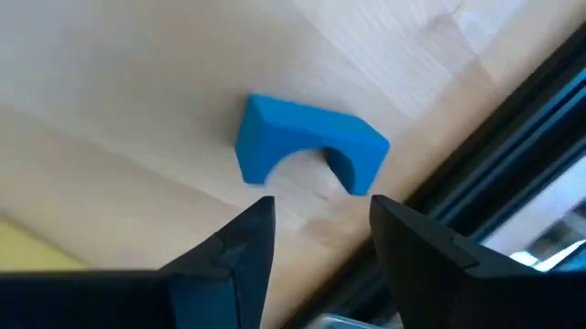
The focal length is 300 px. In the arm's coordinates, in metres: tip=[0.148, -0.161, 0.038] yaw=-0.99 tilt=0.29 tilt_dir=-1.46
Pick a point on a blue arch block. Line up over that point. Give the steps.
Blue arch block: at (307, 142)
Where the gripper would land: (286, 152)
Error right in the picture ≈ 0.001 m
Error up in the picture ≈ 0.018 m
Picture right, in the arm's axes = (cos(yaw), sin(yaw)) = (cos(-0.99), sin(-0.99)) = (0.549, -0.836)
Picture up, in the arm's axes = (-sin(yaw), cos(yaw)) = (0.836, 0.549)
Move = error right * picture right + error up * picture up = 0.001 * (0.549, -0.836) + 0.018 * (0.836, 0.549) = (0.016, 0.009) m
Target = tip + move = (0.148, -0.161) + (0.016, 0.009) = (0.164, -0.152) m
Distance to move = sqrt(0.016^2 + 0.009^2) = 0.018 m
Lined up before the move (within 0.02 m)? 0.018 < 0.02, so yes
